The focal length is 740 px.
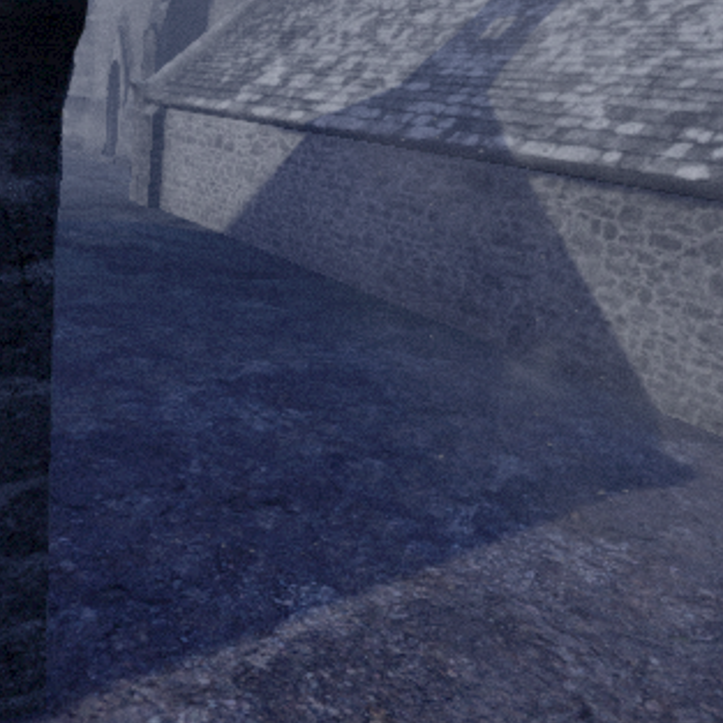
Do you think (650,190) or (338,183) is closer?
(650,190)

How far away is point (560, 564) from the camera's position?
19.2ft

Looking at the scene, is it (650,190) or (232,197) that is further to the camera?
(232,197)

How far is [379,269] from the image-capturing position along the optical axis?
549 inches

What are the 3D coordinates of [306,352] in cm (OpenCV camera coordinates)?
(-80, -12, 999)

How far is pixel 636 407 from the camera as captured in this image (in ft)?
33.0

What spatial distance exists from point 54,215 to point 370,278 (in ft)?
37.5

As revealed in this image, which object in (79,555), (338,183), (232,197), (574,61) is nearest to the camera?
(79,555)

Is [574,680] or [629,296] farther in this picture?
[629,296]

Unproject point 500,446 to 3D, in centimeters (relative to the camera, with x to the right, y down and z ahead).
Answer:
(142, 91, 795)

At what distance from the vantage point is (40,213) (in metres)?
2.78

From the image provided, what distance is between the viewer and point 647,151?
10091 millimetres

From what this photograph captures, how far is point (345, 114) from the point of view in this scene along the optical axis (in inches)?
571

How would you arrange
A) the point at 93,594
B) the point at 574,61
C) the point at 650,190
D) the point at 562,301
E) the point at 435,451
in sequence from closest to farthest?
the point at 93,594 → the point at 435,451 → the point at 650,190 → the point at 562,301 → the point at 574,61

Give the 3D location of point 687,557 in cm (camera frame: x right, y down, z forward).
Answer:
(265, 163, 634)

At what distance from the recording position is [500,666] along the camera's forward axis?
4561mm

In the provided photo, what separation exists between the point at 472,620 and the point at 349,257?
1036 centimetres

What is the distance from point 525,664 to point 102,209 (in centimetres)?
1742

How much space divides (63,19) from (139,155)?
63.6ft

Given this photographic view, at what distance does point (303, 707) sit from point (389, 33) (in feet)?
49.4

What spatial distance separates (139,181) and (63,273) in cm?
957

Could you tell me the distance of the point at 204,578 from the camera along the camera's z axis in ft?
15.8

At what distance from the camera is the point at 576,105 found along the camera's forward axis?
1147cm
